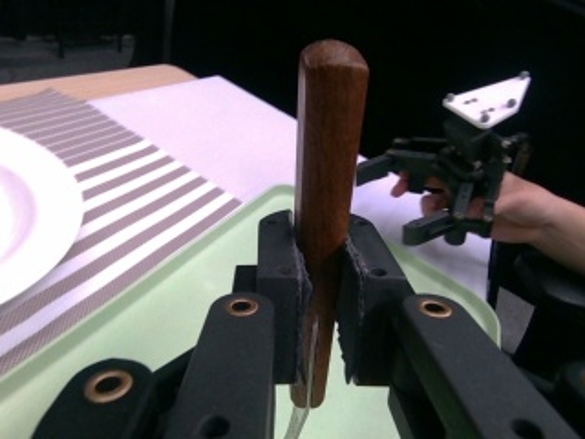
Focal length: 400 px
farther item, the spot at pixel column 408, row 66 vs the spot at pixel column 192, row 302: the spot at pixel column 408, row 66
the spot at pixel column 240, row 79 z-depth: 1.35 m
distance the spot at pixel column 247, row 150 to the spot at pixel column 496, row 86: 0.28 m
